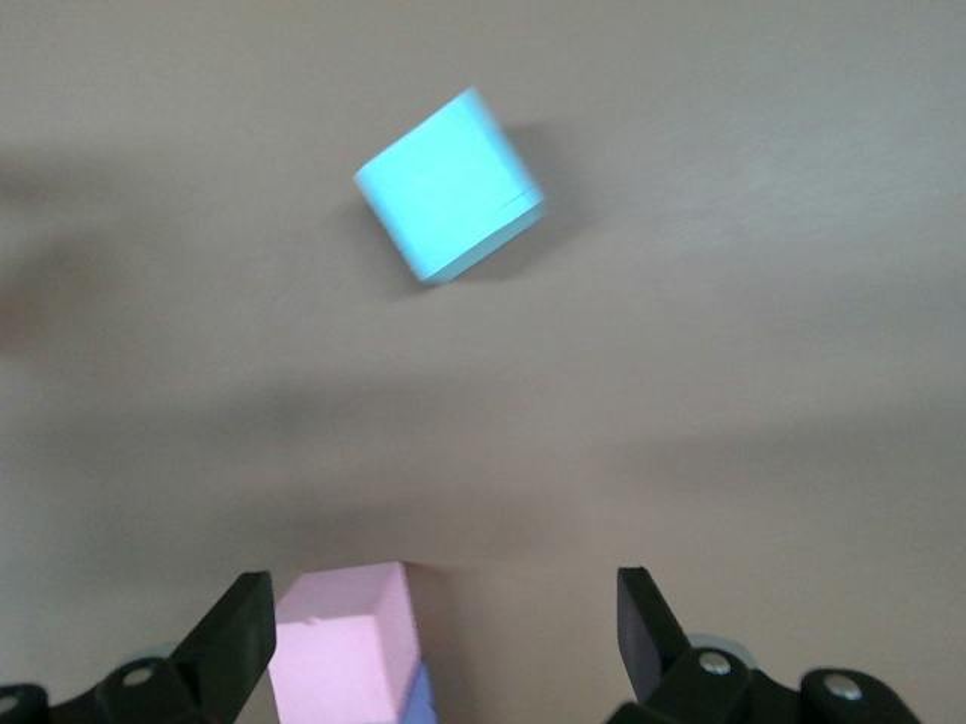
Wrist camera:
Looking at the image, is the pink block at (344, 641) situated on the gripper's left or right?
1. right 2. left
2.

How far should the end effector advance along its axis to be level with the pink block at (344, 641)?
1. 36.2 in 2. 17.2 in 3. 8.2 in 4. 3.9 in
4.

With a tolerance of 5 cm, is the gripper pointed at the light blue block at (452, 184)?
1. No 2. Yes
1.

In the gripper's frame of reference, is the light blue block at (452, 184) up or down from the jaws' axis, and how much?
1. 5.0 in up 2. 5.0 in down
1.

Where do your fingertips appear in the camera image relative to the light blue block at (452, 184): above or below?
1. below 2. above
1.

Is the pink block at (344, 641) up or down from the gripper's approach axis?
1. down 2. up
1.

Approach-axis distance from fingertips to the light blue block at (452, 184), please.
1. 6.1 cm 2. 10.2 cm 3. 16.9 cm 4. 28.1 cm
2.

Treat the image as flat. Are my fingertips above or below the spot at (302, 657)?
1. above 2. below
1.

